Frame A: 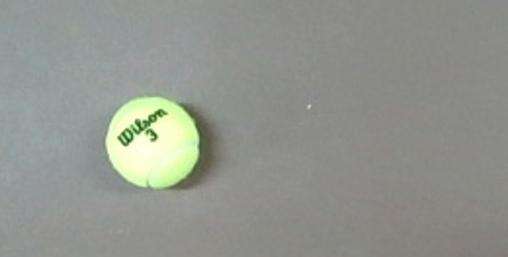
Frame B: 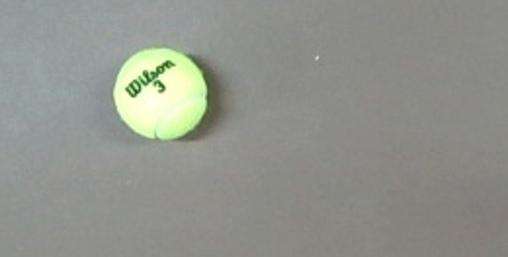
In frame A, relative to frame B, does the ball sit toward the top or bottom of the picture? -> bottom
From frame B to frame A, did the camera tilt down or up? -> up
